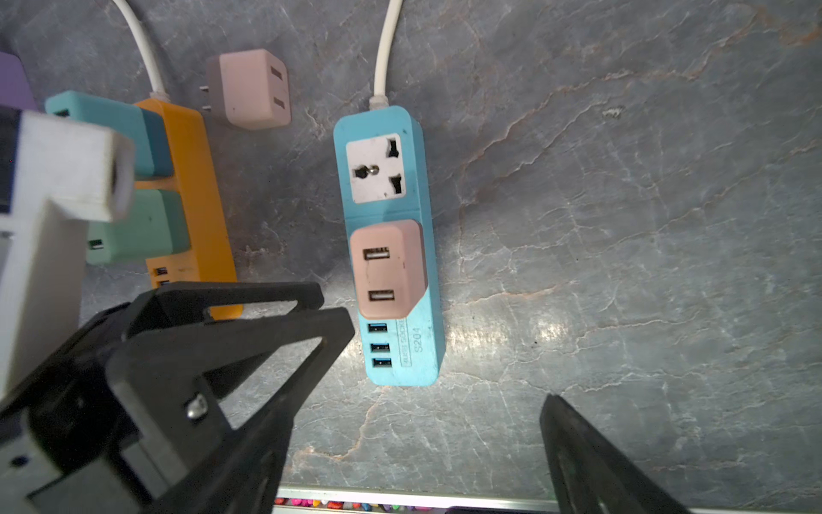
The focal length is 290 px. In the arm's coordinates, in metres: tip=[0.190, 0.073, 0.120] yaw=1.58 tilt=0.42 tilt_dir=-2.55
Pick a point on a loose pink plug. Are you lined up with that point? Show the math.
Loose pink plug: pixel (254, 89)
Going straight down, the gripper lands at: (449, 304)
Gap right in the image ≈ -0.125 m
Gap up in the image ≈ 0.133 m
Image right, in the arm's axes = (cos(yaw), sin(yaw)) = (cos(1.58), sin(1.58)) = (-0.009, 1.000)
Image up, in the arm's axes = (-sin(yaw), cos(yaw)) = (-1.000, -0.009)
Move = gap right · image right + gap up · image up = -0.125 · (-0.009, 1.000) + 0.133 · (-1.000, -0.009) = (-0.132, -0.126) m
New position = tip + move = (0.190, 0.073) + (-0.132, -0.126) = (0.058, -0.053) m
Length of the move = √((-0.132)² + (-0.126)²) = 0.182 m
Lined up (within 0.02 m)? 0.182 ≥ 0.02, so no
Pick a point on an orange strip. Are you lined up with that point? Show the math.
Orange strip: pixel (196, 178)
Going straight down, the gripper lands at: (449, 304)
Gap right in the image ≈ -0.187 m
Gap up in the image ≈ 0.084 m
Image right, in the arm's axes = (cos(yaw), sin(yaw)) = (cos(1.58), sin(1.58)) = (-0.009, 1.000)
Image up, in the arm's axes = (-sin(yaw), cos(yaw)) = (-1.000, -0.009)
Move = gap right · image right + gap up · image up = -0.187 · (-0.009, 1.000) + 0.084 · (-1.000, -0.009) = (-0.082, -0.188) m
New position = tip + move = (0.190, 0.073) + (-0.082, -0.188) = (0.108, -0.115) m
Length of the move = √((-0.082)² + (-0.188)²) = 0.205 m
Lined up (within 0.02 m)? 0.205 ≥ 0.02, so no
